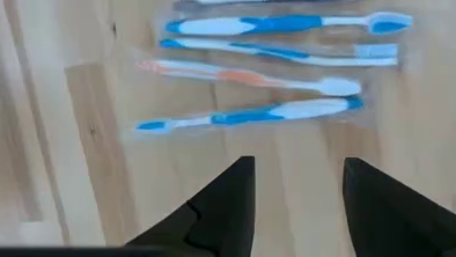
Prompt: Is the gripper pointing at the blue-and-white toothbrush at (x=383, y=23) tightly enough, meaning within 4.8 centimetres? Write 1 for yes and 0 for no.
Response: 0

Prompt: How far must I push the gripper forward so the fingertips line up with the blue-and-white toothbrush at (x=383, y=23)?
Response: 18.4 centimetres more.

